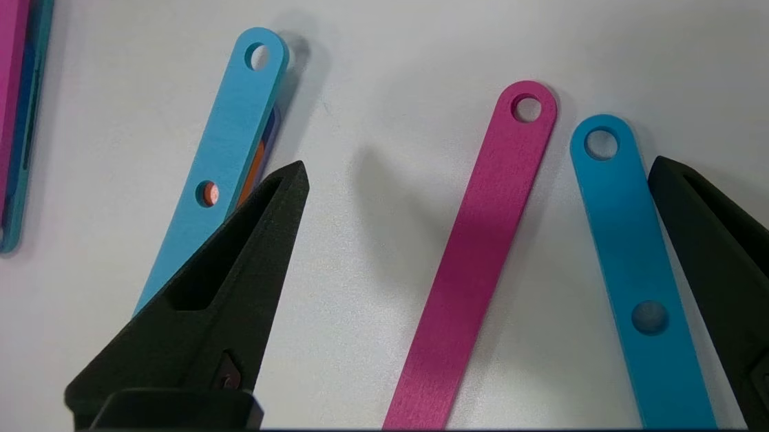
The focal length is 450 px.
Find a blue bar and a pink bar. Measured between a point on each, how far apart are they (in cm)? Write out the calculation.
Blue bar: pixel (634, 264), depth ≈ 12.6 cm
Pink bar: pixel (476, 257), depth ≈ 13.7 cm
Difference in the image plane ≈ 4.4 cm
Depth difference = 13.7 − 12.6 = 1.1 cm
Distance = √(difference in the image plane² + depth difference²) = √(4.4² + 1.1²) = 4.5 cm
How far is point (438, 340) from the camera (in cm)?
13.8
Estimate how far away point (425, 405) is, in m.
0.14
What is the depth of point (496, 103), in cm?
13.7
